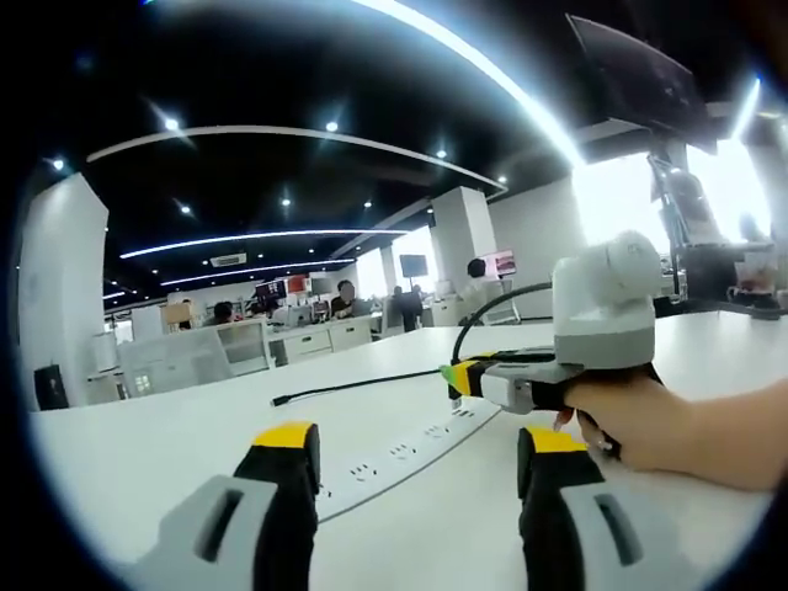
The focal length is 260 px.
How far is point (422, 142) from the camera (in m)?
2.979
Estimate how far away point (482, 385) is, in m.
0.187
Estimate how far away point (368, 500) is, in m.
0.147
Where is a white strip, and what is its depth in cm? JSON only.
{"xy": [351, 485], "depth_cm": 16.4}
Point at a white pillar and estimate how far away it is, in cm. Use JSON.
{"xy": [463, 233], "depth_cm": 418.9}
